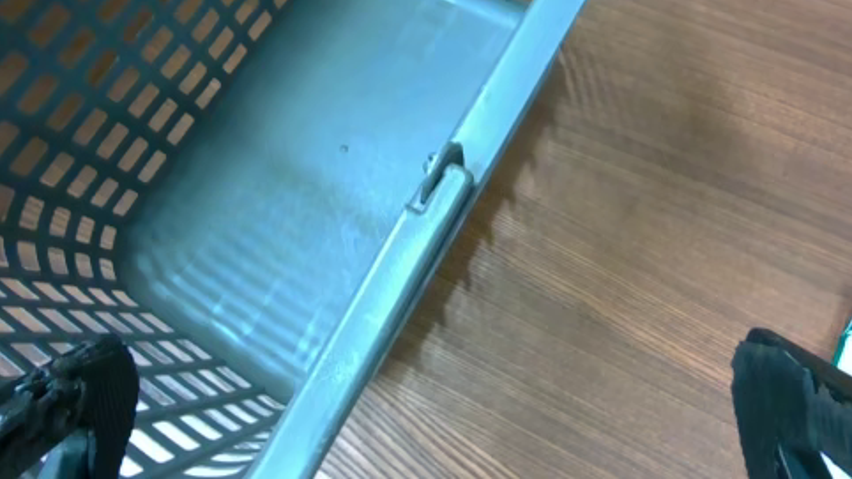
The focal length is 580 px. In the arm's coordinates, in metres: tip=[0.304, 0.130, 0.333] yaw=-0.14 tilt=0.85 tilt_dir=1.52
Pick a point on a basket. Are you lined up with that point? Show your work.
Basket: at (216, 38)
Spot straight below the gripper: (483, 389)
Gap right in the image ~ -0.200 m
Gap up in the image ~ 0.254 m
Image right, in the arm's axes = (cos(yaw), sin(yaw)) = (cos(-0.14), sin(-0.14)) = (0.990, -0.140)
Image up, in the arm's axes = (-sin(yaw), cos(yaw)) = (0.140, 0.990)
Move = gap right * image right + gap up * image up = -0.200 * (0.990, -0.140) + 0.254 * (0.140, 0.990) = (-0.162, 0.279) m
Target = tip + move = (0.304, 0.130) + (-0.162, 0.279) = (0.142, 0.409) m
Distance to move = sqrt((-0.162)**2 + 0.279**2) = 0.323 m
Lined up (within 0.02 m)? 0.323 >= 0.02, so no
